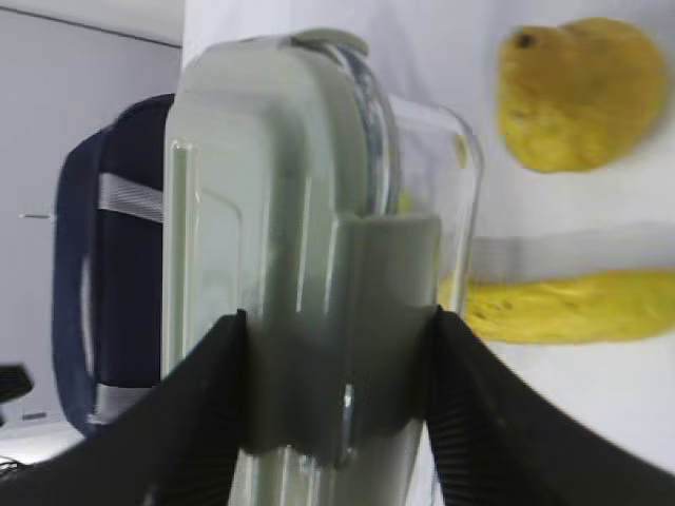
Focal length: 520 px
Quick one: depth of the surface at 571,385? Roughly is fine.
Roughly 28 centimetres.
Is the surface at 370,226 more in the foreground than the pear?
Yes.
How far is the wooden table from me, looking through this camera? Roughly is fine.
This photo doesn't show any wooden table.
